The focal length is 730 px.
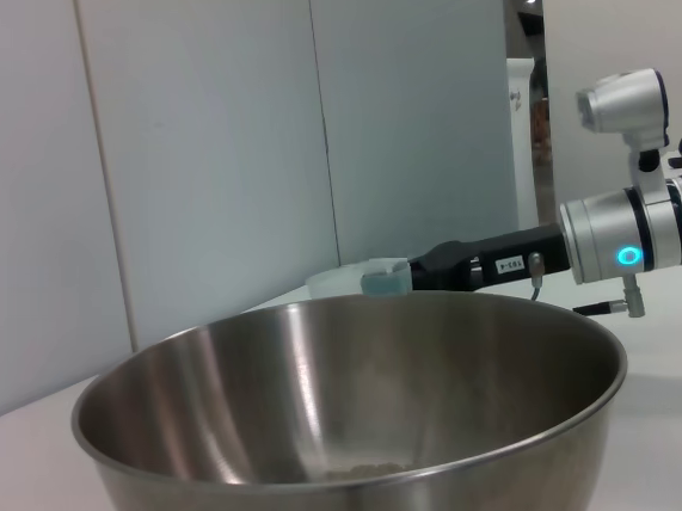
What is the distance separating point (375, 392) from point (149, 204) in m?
0.379

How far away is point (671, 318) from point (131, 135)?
502 millimetres

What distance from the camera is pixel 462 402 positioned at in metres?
0.382

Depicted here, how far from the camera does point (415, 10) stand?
112.8cm

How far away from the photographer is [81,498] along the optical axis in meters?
0.408

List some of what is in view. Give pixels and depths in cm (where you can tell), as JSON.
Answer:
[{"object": "cup", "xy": [348, 281]}, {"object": "bowl", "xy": [343, 416], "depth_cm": 39.9}]

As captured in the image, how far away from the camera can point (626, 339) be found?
0.575m

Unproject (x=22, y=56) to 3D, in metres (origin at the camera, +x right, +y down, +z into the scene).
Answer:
(-0.257, -0.160, 0.584)

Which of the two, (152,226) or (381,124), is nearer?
(152,226)

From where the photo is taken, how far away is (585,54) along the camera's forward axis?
8.611 feet

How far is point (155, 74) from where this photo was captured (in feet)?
2.319

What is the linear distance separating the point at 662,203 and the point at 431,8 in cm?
82.0

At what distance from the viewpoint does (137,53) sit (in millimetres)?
688

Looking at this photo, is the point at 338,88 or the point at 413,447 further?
the point at 338,88

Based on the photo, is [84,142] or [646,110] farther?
[84,142]

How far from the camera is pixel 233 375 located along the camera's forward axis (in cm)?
38.1

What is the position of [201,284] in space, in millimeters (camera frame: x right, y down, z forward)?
(-146, 31, 756)

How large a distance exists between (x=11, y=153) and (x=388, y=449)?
386 millimetres
